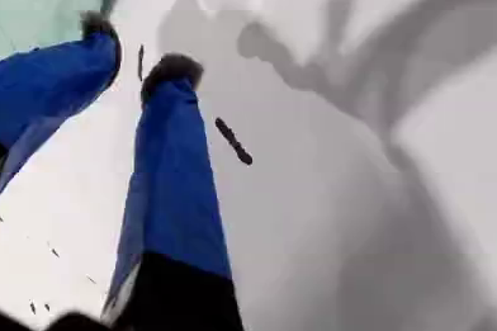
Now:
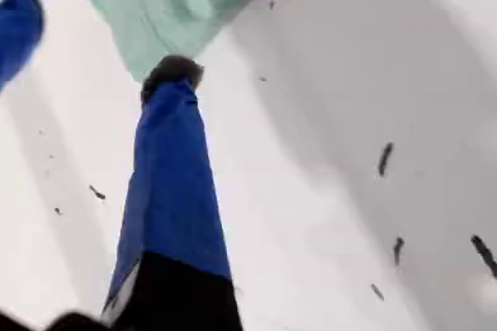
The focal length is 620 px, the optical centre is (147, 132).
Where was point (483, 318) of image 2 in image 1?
[248, 212]
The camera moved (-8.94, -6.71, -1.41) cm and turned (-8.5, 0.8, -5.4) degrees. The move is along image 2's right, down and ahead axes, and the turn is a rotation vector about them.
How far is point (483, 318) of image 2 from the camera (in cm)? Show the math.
In image 1: (248, 212)
Lens distortion: small
Corrected for the turn = (248, 212) rotated by (8.5, -0.8, 5.4) degrees = (235, 128)
Disparity in x = 235 - 483 = -248 px
Pixels from centre = 235 - 147 = 88 px
Depth = (focal length * move right - pixels from centre * move ahead) / disparity = (620 * (-8.94) - 88 * (-1.41)) / (-248) = (-5542.8 - (-124.08)) / (-248) = -5418.72 / (-248) = 21.8 cm
